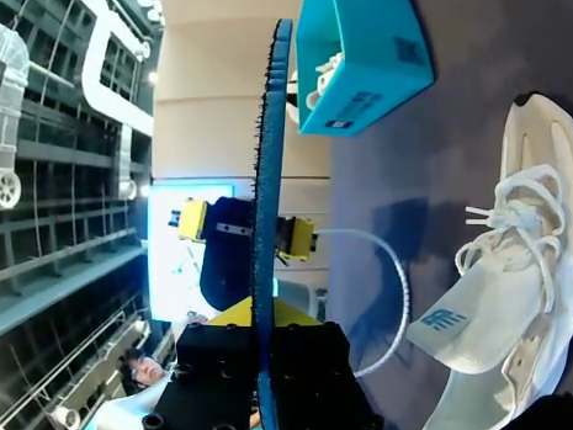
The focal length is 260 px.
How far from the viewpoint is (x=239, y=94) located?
1.843 meters

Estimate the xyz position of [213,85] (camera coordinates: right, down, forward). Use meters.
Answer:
(-0.559, -1.020, 1.806)

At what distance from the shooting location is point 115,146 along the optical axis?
5261 millimetres

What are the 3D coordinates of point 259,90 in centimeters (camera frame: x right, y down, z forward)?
(-19.9, -97.3, 185.9)

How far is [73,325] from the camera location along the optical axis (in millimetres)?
4183

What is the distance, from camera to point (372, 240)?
544mm

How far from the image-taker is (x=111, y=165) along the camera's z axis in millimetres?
5344

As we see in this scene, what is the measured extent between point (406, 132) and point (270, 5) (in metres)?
2.089

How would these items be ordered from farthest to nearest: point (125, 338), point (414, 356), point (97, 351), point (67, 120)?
point (125, 338)
point (97, 351)
point (67, 120)
point (414, 356)

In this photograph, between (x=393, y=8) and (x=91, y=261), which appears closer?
(x=393, y=8)

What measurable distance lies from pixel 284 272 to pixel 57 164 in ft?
17.743

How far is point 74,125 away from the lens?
13.490 feet

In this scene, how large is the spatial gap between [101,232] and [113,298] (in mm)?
1941

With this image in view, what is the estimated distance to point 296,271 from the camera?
2.118m

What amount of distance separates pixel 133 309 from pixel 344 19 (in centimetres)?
838.3

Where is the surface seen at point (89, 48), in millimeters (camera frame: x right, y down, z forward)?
(-3693, -3169, 3088)

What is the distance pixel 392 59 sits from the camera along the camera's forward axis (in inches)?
10.79

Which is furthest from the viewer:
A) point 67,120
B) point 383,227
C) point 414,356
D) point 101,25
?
point 67,120

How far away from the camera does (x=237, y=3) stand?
159.2 cm

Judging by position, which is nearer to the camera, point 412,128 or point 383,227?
point 412,128

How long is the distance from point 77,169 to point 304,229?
659.3 cm

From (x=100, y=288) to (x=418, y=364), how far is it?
727.5cm

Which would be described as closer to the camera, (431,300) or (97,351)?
(431,300)
